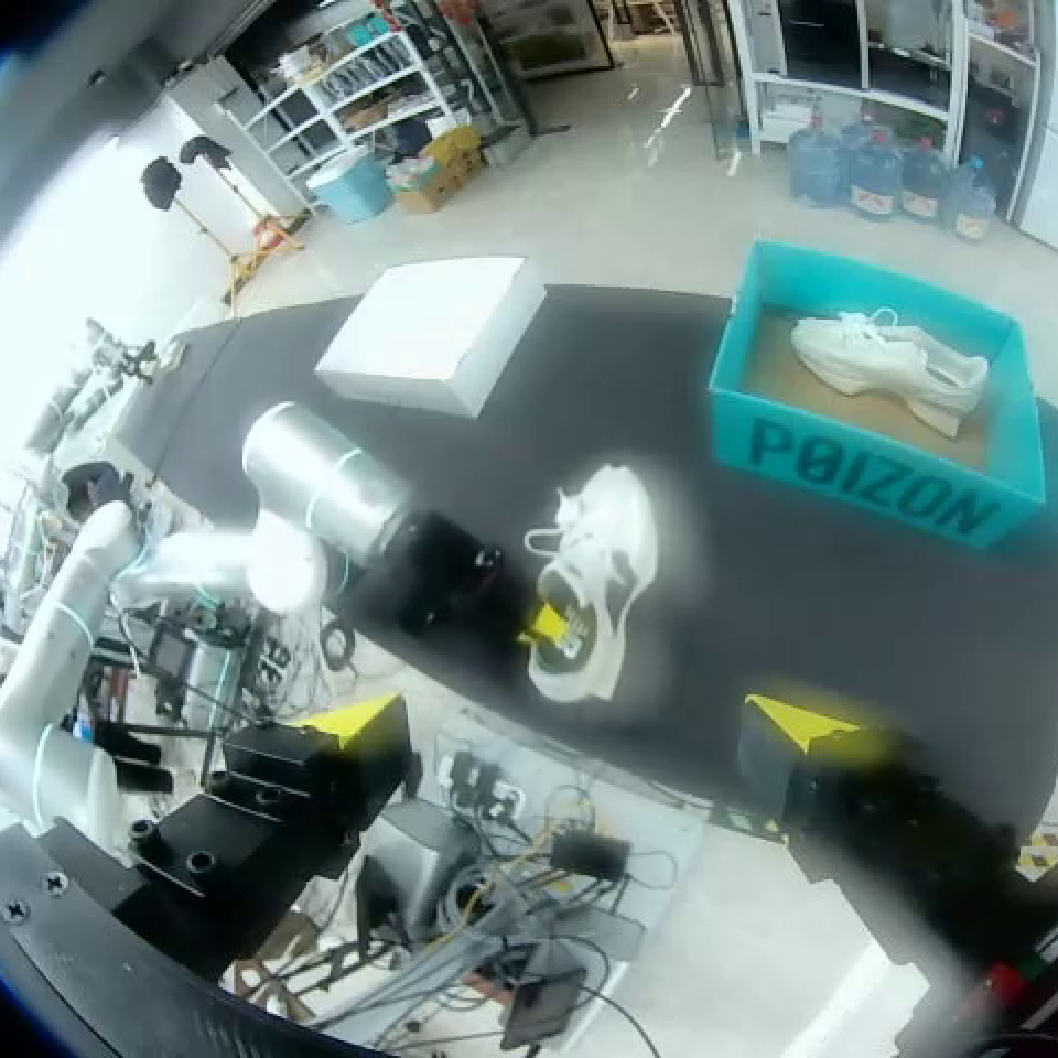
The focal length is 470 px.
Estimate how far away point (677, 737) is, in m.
0.494
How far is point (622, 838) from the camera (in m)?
1.017
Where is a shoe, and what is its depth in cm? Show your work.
Pixel: (602, 541)
Endpoints: (588, 482), (596, 695)
Size in pixels = √((596 − 588)² + (695 − 482)²) = 213 px
Physical size ≈ 25.6 cm
Distance = focal length × physical size / size in pixels = 470 × 25.6 / 213 = 56.5 cm
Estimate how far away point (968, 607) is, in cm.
42.7
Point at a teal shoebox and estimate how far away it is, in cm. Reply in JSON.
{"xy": [783, 428], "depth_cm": 45.2}
